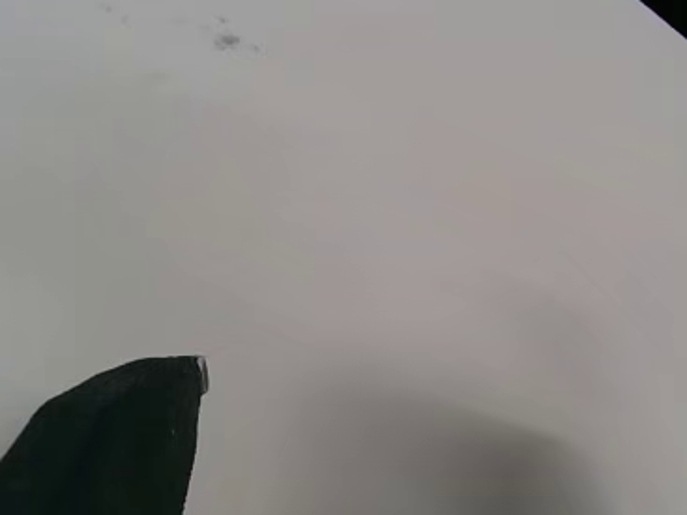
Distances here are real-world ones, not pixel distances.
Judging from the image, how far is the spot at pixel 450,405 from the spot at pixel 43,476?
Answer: I'd say 7.7cm.
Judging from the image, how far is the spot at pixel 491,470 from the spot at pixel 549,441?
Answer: I'd say 1.2cm.
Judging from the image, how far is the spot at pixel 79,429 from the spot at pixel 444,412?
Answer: I'd say 7.0cm.
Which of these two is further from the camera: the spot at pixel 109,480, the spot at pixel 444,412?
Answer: The spot at pixel 444,412.
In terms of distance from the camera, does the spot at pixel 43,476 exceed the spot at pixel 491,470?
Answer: Nope.
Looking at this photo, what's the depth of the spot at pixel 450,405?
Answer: Approximately 12.8cm.
